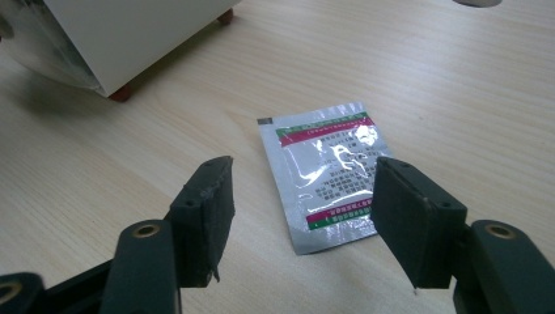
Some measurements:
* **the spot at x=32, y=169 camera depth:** 175 mm
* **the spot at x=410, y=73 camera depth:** 210 mm
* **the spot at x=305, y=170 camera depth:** 154 mm
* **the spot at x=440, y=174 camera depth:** 158 mm
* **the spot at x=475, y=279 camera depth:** 61 mm
